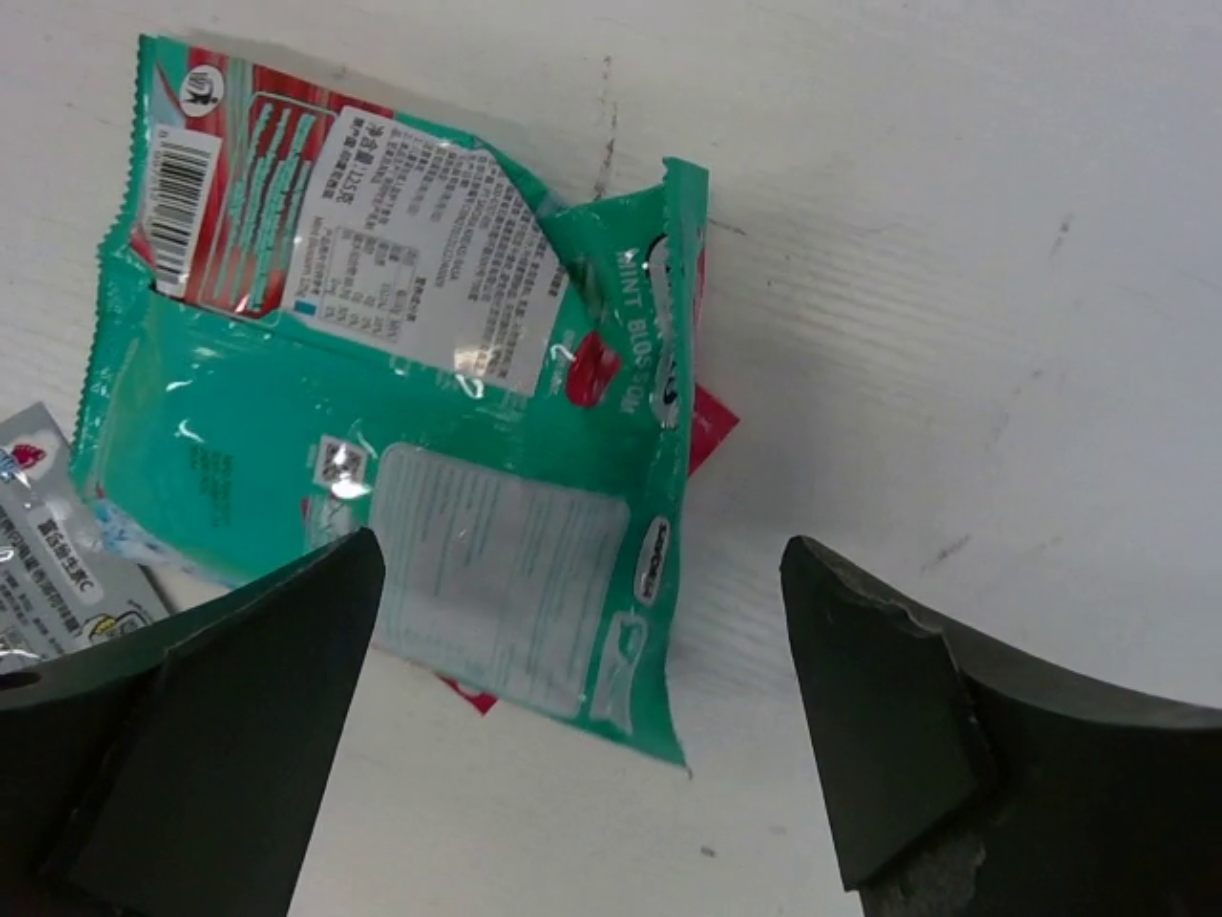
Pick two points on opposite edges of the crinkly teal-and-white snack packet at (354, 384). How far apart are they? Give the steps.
Actual size ≈ 15.1 cm
Edges: (99, 324), (686, 463)
Apparent size = √((686 − 99)² + (463 − 324)²) = 603 px
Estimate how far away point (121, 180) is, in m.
0.193
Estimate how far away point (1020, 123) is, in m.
0.165
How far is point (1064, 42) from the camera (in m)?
0.161
